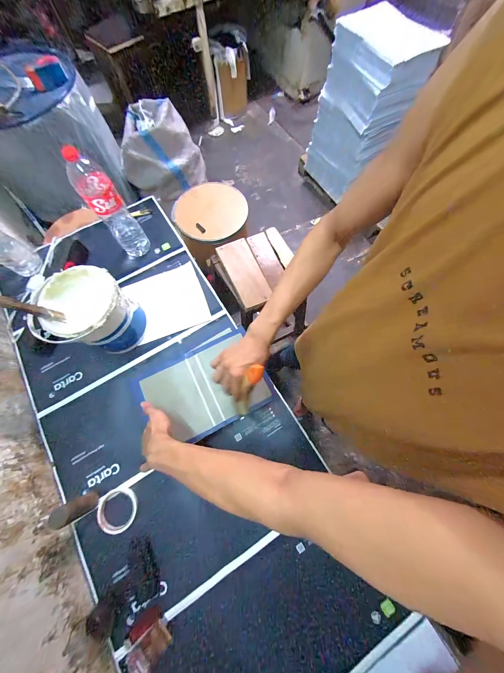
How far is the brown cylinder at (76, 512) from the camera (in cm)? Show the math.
Endpoints: (47, 524), (99, 495)
Real size: about 13.9 cm
Apparent size = sqrt((99 - 47)^2 + (524 - 495)^2) = 60 px
Focal length: about 230 px
Depth = focal length * real size / apparent size = 230 * 13.9 / 60 = 53.3 cm
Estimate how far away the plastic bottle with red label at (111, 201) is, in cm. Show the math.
Endpoints: (62, 146), (147, 253)
Real size: about 39.6 cm
Apparent size = sqrt((147 - 62)^2 + (253 - 146)^2) = 137 px
Depth = focal length * real size / apparent size = 230 * 39.6 / 137 = 66.5 cm
